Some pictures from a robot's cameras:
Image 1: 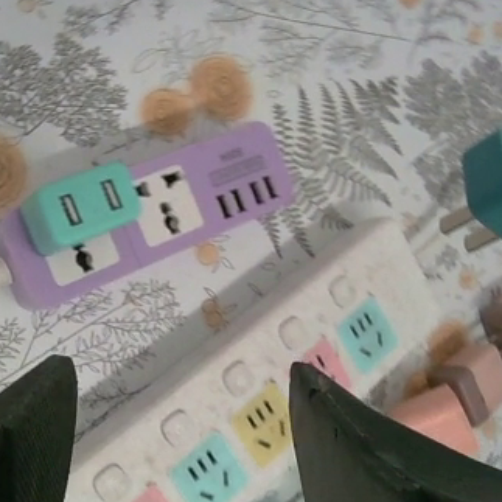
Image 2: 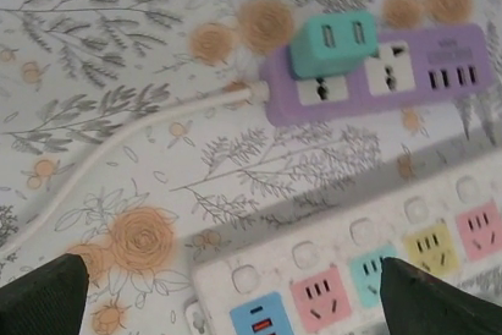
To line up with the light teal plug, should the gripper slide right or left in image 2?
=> right
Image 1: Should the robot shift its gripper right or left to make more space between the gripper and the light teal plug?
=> right
